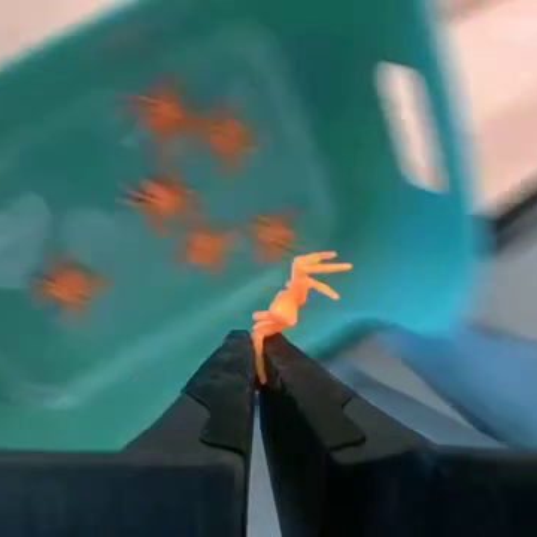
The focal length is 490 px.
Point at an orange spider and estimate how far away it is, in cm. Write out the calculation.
Pixel: (69, 284)
Edges: (47, 271), (89, 297)
Size in pixels = sqrt((89 - 47)^2 + (297 - 271)^2) = 49 px
Actual size: about 2.1 cm
Depth = focal length * actual size / size in pixels = 490 * 2.1 / 49 = 21.0 cm
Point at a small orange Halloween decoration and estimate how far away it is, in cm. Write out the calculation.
Pixel: (161, 196)
Edges: (144, 180), (180, 216)
Size in pixels = sqrt((180 - 144)^2 + (216 - 180)^2) = 51 px
Actual size: about 2.2 cm
Depth = focal length * actual size / size in pixels = 490 * 2.2 / 51 = 21.1 cm
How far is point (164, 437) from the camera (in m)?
0.061
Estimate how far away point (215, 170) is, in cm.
21.1
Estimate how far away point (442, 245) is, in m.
0.183
